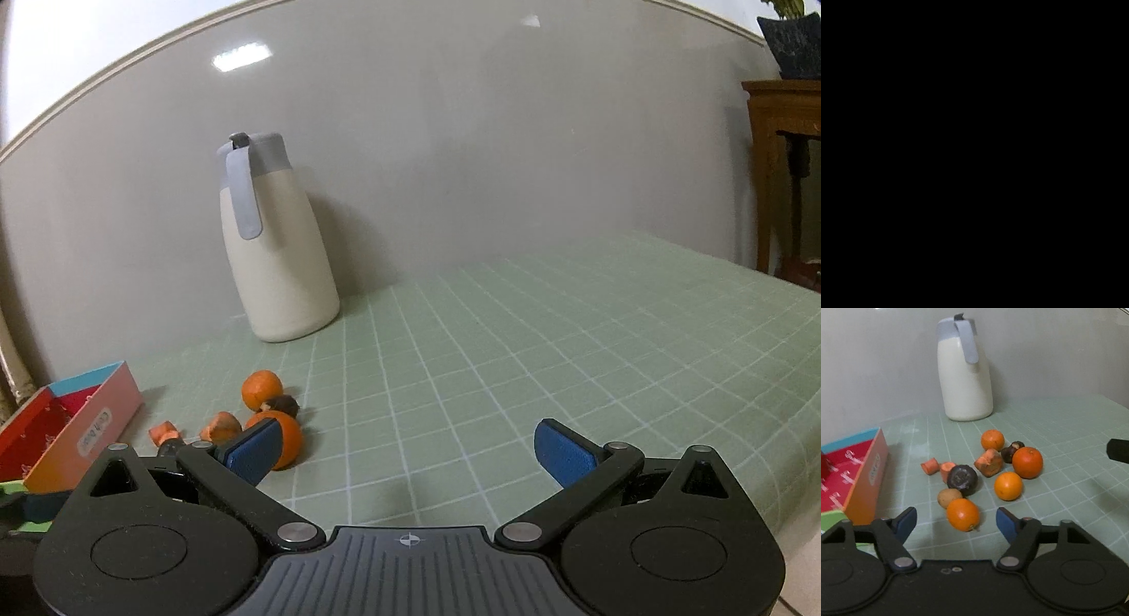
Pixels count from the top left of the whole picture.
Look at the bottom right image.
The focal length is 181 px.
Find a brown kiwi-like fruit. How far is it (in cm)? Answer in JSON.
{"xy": [949, 497], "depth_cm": 18.7}
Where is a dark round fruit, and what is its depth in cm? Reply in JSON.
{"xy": [962, 477], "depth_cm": 21.3}
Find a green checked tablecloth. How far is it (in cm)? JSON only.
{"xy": [1071, 424], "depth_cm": 34.7}
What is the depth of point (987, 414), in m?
0.436
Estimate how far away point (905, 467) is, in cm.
30.0
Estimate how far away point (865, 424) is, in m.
0.536
